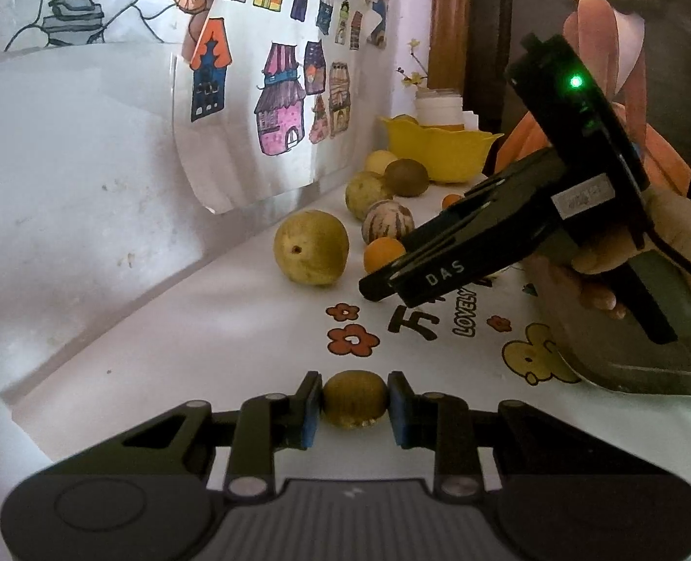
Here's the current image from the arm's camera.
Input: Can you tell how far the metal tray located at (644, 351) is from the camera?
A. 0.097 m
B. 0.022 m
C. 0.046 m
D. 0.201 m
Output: D. 0.201 m
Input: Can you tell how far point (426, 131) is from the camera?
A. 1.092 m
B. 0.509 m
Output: B. 0.509 m
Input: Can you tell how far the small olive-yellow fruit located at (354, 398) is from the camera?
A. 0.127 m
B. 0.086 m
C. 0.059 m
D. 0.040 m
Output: A. 0.127 m
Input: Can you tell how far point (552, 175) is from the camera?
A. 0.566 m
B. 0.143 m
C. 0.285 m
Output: B. 0.143 m
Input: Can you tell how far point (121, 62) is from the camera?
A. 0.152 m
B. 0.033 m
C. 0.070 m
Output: A. 0.152 m
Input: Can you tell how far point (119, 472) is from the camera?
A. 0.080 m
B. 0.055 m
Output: B. 0.055 m
